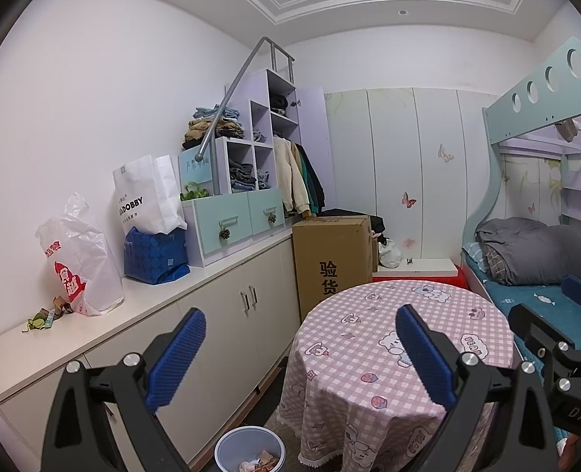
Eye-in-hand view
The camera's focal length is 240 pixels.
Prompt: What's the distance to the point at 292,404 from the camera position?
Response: Around 58.7 cm.

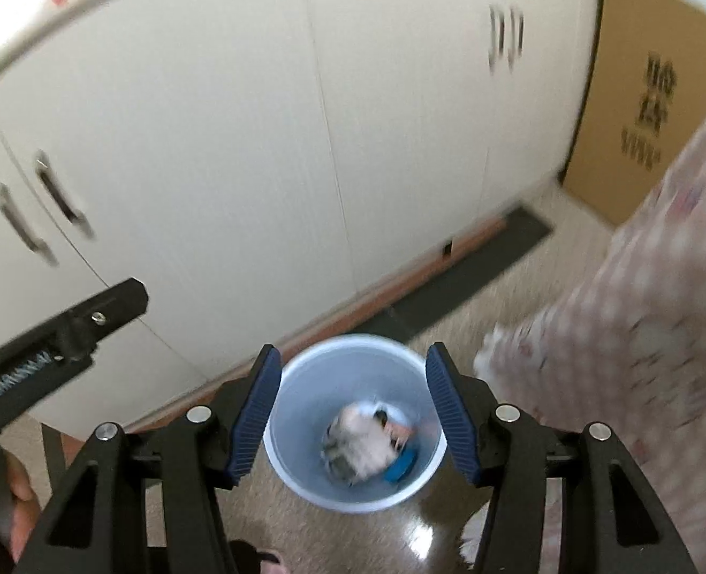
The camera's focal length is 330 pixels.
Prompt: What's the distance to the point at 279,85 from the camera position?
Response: Around 33.2 cm.

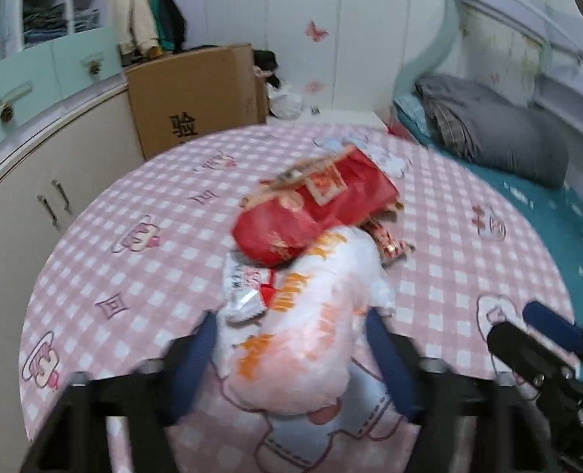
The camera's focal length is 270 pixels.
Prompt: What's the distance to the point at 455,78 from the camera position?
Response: Around 111.9 cm.

